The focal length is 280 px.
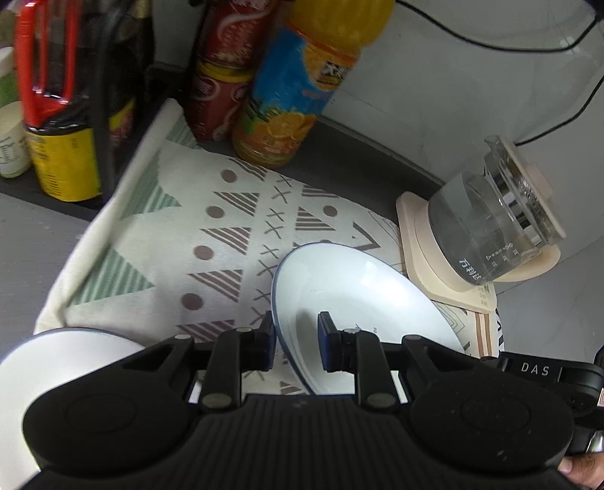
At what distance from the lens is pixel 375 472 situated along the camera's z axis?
0.038 m

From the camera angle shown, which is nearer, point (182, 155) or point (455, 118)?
point (182, 155)

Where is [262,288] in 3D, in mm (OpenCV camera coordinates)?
(-32, 32, 243)

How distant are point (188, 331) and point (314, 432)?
0.174 m

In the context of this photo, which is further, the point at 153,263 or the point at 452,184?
the point at 452,184

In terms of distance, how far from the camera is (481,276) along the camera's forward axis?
11.34 inches

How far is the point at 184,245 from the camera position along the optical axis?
22.7 cm

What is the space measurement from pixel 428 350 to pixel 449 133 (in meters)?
0.363

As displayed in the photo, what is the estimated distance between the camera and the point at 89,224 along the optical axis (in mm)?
196

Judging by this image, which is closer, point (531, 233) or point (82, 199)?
point (82, 199)

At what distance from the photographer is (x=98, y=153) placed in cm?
13.1

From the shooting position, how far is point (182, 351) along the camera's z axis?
0.084 m

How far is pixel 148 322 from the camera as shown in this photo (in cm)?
18.7

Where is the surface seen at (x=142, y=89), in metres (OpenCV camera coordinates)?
(-0.139, -0.144, 0.191)

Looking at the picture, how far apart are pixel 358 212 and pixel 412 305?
152 millimetres

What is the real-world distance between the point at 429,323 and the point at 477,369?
0.149m

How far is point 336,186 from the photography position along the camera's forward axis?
33.7cm

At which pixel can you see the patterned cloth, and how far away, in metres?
(181, 234), 0.230 metres
